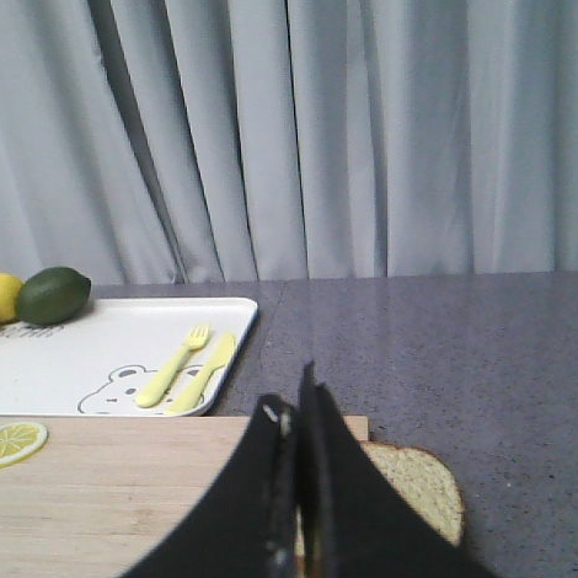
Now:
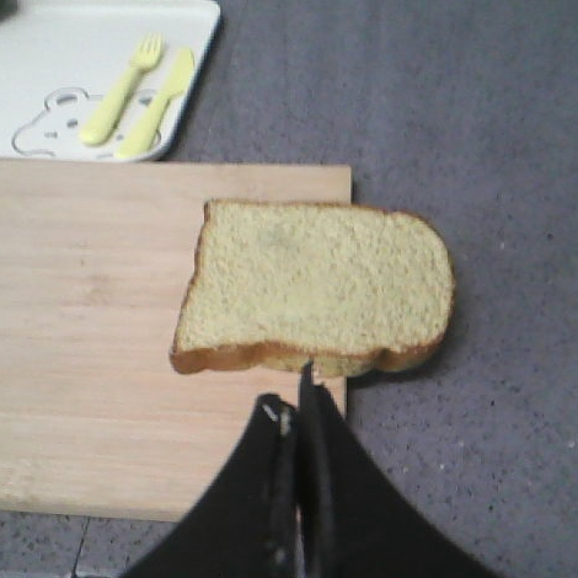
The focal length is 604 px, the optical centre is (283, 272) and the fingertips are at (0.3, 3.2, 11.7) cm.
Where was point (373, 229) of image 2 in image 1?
[387, 461]
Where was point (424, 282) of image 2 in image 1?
[436, 505]
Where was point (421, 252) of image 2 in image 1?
[431, 481]
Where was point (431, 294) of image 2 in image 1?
[442, 516]
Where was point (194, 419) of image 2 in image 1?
out of view
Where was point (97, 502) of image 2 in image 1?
out of view
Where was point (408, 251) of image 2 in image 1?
[420, 479]
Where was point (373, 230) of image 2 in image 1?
[387, 462]
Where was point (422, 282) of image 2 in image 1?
[434, 505]
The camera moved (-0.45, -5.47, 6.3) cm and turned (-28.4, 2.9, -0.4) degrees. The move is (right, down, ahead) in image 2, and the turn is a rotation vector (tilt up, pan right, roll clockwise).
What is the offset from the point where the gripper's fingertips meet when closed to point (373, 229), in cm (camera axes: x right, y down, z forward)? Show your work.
Match in image 1: (387, 461)
Lens distortion: small
Corrected for the turn = (387, 461) rotated by (28.4, -2.9, 0.4) degrees = (352, 155)
Parallax in y = 155 − 229 = -74 px
Pixels from centre = 155 − 272 = -117 px
Depth = (focal length × move down − pixels from centre × move ahead) / parallax = (604 × (-5.47) − (-117) × 6.3) / (-74) = (-3303.88 − (-737.1)) / (-74) = -2566.78 / (-74) = 34.7 cm
Right of the camera = (x − centre x) × depth / focal length = (373 − 283) × 34.7 / 604 = 5.2 cm
Down from the camera = (y − centre y) × depth / focal length = (229 − 272) × 34.7 / 604 = -2.5 cm
Offset = (right, down, depth) − fingertips = (5.2, -2.5, 34.7) − (0.3, 3.2, 11.7) = (4.9, -5.7, 23.0) cm
Between the fingers? no
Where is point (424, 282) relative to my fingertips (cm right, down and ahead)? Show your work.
Match in image 1: (436, 505)
Lens distortion: small
Corrected for the turn = (436, 505) rotated by (28.4, -2.9, 0.4) degrees = (395, 195)
Parallax in y = 195 − 282 = -87 px
Pixels from centre = 195 − 272 = -77 px
Depth = (focal length × move down − pixels from centre × move ahead) / parallax = (604 × (-5.47) − (-77) × 6.3) / (-87) = (-3303.88 − (-485.1)) / (-87) = -2818.78 / (-87) = 32.4 cm
Right of the camera = (x − centre x) × depth / focal length = (424 − 283) × 32.4 / 604 = 7.6 cm
Down from the camera = (y − centre y) × depth / focal length = (282 − 272) × 32.4 / 604 = 0.5 cm
Offset = (right, down, depth) − fingertips = (7.6, 0.5, 32.4) − (0.3, 3.2, 11.7) = (7.3, -2.7, 20.7) cm
Between the fingers? no
